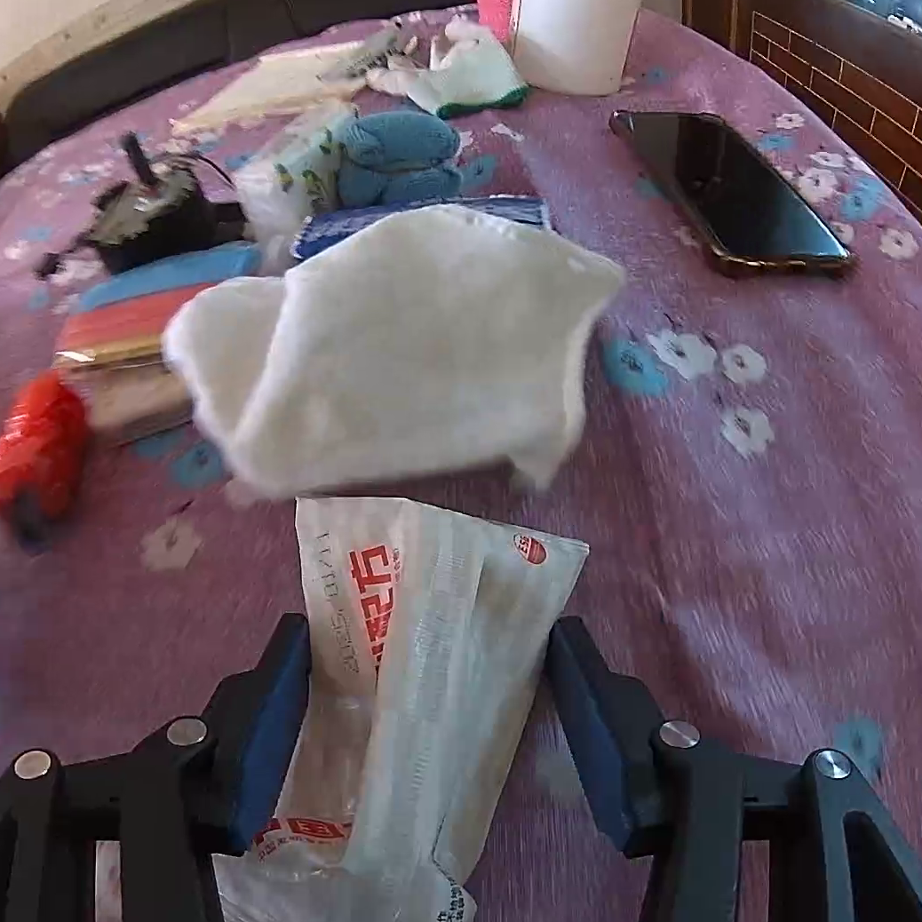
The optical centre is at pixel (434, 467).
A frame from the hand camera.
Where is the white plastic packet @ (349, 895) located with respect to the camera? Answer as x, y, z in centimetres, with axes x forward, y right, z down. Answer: (8.0, -1.4, 7.7)
